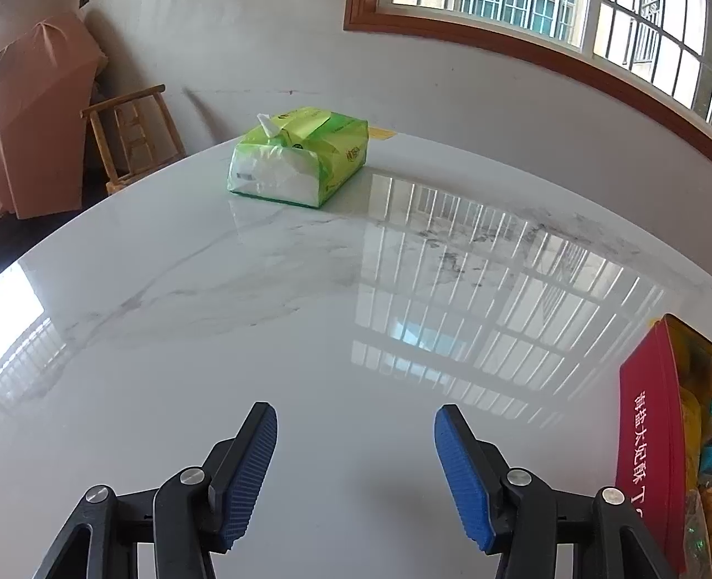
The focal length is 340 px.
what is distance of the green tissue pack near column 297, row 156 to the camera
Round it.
0.27 metres
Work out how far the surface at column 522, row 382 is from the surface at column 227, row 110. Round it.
1.47 metres
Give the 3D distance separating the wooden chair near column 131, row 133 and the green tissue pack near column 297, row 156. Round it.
1.37 metres
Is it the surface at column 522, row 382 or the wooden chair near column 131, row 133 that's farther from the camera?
the wooden chair near column 131, row 133
